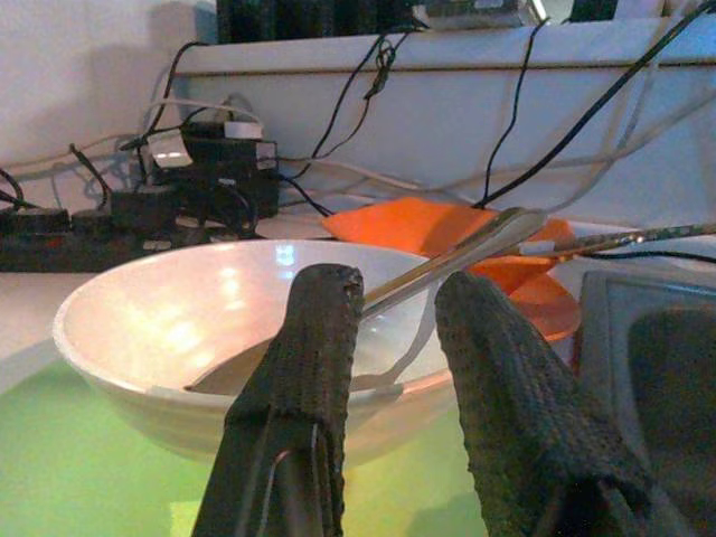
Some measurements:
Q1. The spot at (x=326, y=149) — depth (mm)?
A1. Roughly 630 millimetres.

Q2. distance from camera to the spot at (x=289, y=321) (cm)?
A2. Approximately 8.4 centimetres.

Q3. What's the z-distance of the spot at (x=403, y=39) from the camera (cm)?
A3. Around 52.2 centimetres.

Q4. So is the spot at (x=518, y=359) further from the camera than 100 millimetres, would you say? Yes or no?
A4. no

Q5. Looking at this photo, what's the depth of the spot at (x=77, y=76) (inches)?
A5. I'd estimate 23.9 inches.

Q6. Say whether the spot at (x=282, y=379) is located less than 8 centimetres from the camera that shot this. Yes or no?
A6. yes

